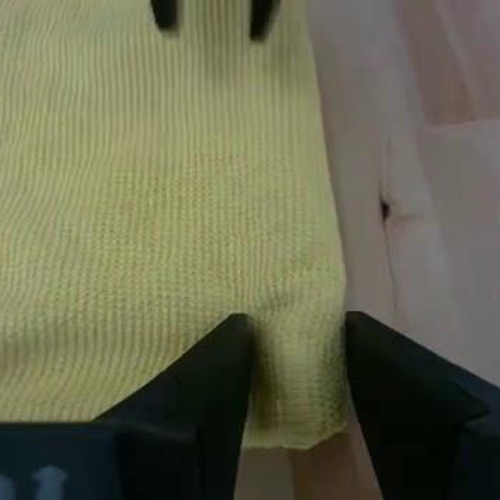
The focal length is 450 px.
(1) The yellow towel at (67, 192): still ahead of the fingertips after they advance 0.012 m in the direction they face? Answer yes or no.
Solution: yes
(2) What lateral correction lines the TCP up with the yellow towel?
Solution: left by 0.060 m
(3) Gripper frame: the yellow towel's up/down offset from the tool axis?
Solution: up by 0.030 m
